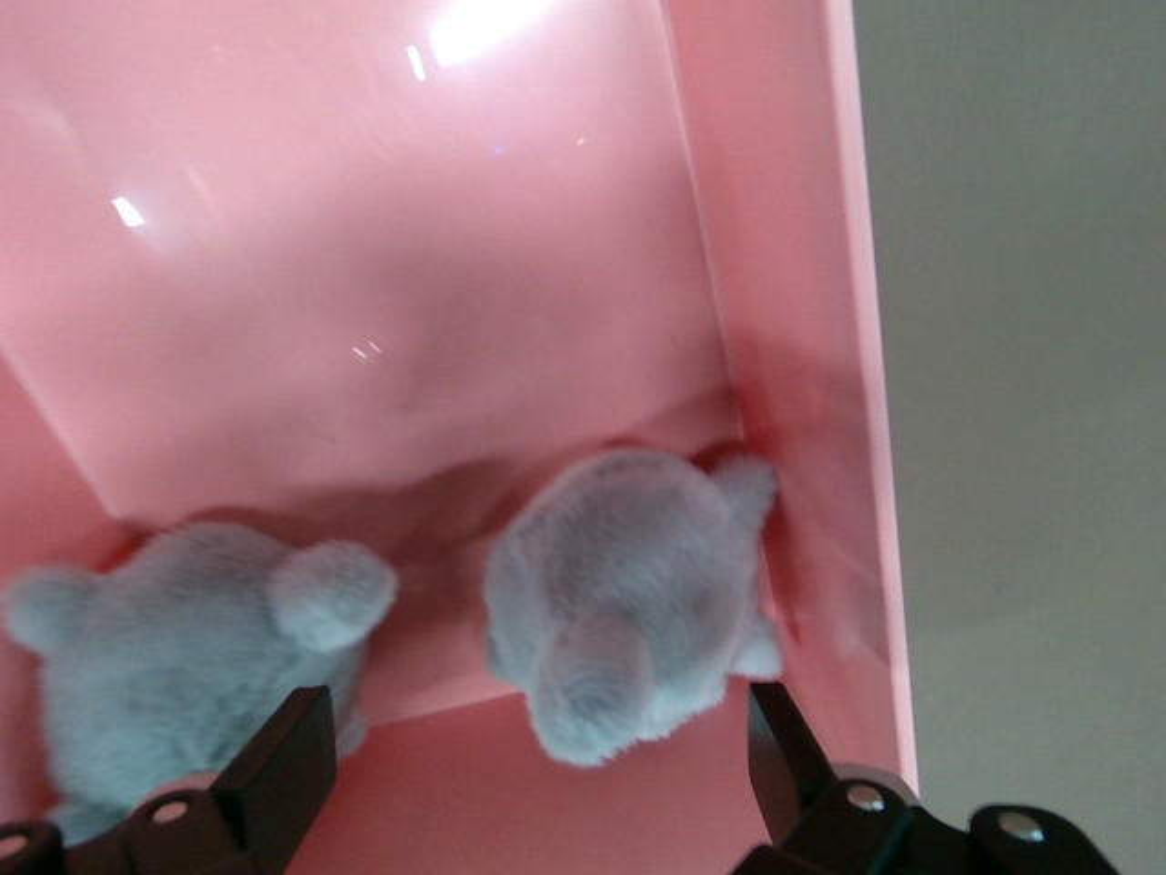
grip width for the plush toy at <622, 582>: 0.085 metres
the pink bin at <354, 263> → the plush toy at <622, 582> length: 0.124 metres
